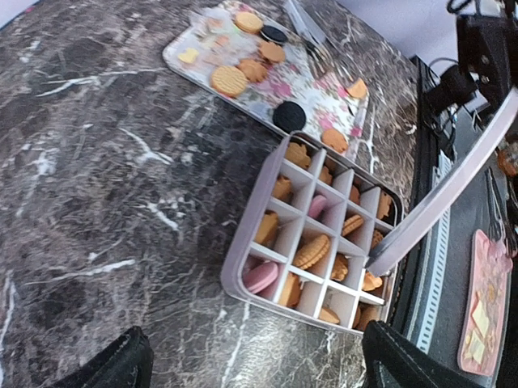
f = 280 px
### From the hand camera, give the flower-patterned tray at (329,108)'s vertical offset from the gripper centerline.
Up: 4.5 cm.

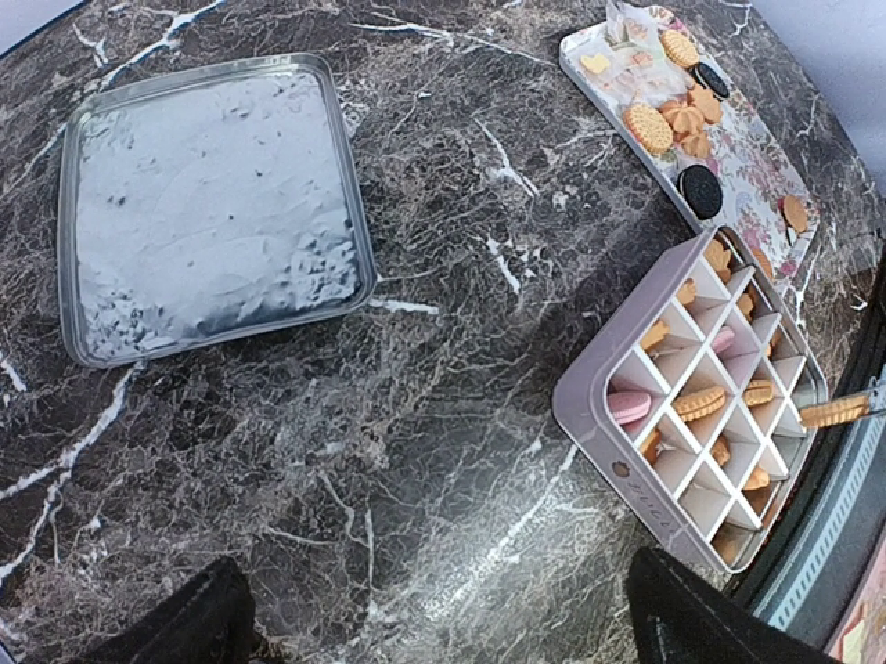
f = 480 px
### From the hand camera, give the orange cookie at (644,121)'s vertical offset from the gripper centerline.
Up: 11.0 cm.

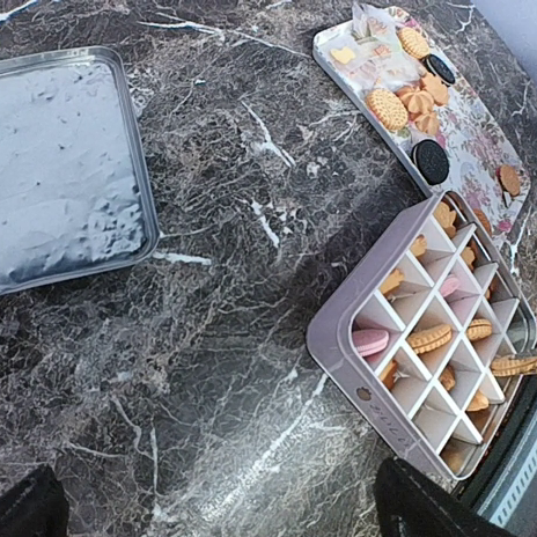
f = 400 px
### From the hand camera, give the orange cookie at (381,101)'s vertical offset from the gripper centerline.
Up: 10.9 cm.

